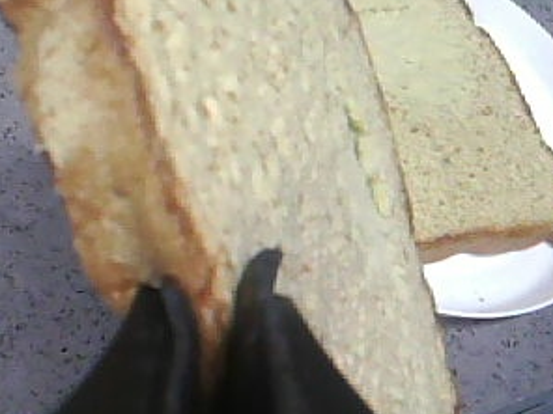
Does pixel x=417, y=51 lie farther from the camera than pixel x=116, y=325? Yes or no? Yes.
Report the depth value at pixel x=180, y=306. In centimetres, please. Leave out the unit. 11.4
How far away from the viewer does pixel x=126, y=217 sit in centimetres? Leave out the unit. 11.7
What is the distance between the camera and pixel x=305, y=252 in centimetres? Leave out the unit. 14.4
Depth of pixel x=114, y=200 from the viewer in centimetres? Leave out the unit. 11.7
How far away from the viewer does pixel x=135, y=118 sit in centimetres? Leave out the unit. 11.3
